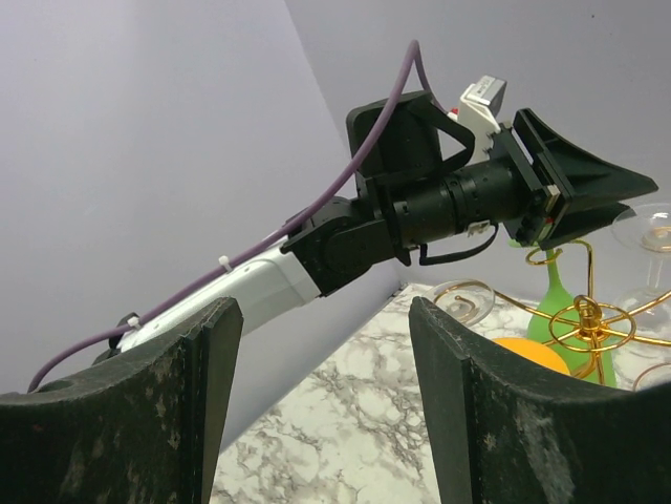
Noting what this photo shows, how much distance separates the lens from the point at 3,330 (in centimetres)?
61.3

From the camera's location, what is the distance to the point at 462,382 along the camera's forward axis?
8.5cm

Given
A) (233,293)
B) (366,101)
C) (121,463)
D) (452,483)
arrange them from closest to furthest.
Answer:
(121,463) → (452,483) → (233,293) → (366,101)

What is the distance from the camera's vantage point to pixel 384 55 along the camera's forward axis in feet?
2.512

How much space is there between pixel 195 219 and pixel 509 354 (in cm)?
76.1

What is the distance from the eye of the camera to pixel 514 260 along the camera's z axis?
836mm

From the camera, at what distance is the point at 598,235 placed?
0.675m

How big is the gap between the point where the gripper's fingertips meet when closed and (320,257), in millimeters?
180

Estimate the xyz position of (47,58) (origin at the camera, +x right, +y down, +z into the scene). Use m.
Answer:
(-0.446, -0.301, 0.622)

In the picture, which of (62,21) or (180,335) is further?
(62,21)

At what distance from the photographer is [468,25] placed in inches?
24.76

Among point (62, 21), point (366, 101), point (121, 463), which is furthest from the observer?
point (366, 101)

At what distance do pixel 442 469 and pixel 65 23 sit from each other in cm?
81.1

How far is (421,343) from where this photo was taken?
12.8 cm

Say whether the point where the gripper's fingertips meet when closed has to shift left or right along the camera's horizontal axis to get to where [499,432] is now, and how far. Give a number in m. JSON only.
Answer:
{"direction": "right", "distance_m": 0.032}

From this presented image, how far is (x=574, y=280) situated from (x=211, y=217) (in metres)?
0.697

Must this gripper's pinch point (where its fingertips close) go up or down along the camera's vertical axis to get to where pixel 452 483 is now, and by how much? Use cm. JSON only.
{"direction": "down", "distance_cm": 3.4}

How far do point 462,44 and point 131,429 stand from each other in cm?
72.3

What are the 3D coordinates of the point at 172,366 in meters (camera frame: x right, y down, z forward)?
(-0.037, 0.025, 0.090)

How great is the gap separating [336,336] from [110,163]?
61.8 cm

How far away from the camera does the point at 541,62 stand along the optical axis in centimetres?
58.5

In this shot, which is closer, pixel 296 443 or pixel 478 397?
pixel 478 397

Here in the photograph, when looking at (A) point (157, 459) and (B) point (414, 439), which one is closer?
(A) point (157, 459)

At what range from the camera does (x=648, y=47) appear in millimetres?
493

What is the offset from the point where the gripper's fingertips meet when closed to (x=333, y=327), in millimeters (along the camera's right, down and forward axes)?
(-6, 158, 868)

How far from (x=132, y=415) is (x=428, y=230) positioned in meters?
0.289

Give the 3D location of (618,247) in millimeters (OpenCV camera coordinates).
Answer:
(454, -13, 661)
